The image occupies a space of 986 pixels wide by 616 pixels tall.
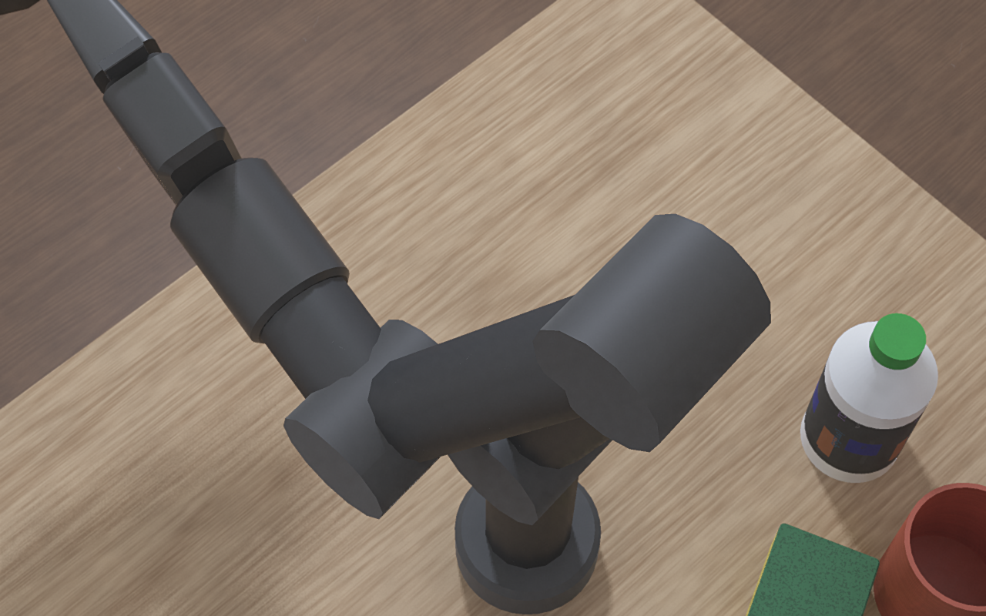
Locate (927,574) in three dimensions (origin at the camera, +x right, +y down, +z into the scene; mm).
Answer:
(268, 164, 1014)

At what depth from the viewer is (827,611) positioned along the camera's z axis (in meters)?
0.967

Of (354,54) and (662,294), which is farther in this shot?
(354,54)

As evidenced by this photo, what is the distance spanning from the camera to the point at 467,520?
996mm

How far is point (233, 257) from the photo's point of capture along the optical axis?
0.814 m

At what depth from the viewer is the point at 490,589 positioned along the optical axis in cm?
98.0

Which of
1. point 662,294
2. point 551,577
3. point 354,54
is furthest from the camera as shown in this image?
point 354,54

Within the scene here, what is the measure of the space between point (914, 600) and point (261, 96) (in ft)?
4.241

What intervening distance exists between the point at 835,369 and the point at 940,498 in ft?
0.320

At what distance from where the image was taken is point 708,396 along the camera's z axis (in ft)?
3.525

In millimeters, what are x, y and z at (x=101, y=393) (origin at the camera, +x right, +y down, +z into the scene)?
(-255, 55, 1073)

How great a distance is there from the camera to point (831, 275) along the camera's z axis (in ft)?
3.668

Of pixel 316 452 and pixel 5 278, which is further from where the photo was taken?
pixel 5 278

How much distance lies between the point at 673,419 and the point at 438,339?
449 millimetres

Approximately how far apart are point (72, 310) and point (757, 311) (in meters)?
1.369

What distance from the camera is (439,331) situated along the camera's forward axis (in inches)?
43.14

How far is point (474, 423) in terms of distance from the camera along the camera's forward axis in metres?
0.740
